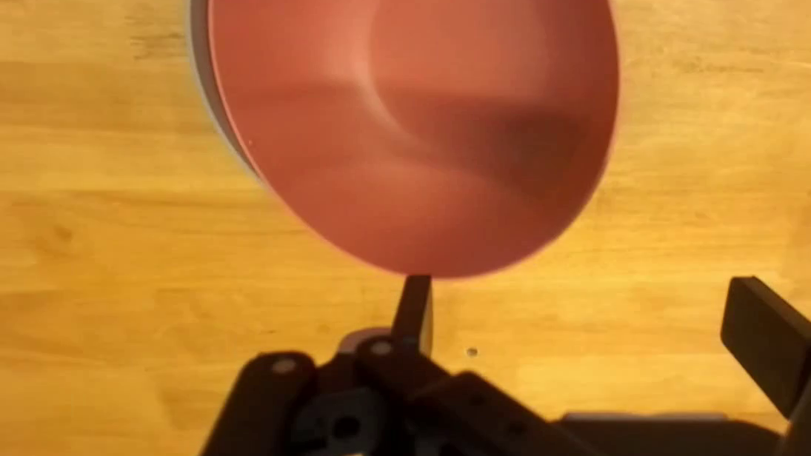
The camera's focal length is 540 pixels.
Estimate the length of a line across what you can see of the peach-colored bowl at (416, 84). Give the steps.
True size ≈ 17.7 cm
Edges: (221, 122), (613, 122)
Size in pixels = 613 − 221 = 392 px
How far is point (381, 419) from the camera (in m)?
0.115
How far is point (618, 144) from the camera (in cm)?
33.4
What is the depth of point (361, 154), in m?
0.291
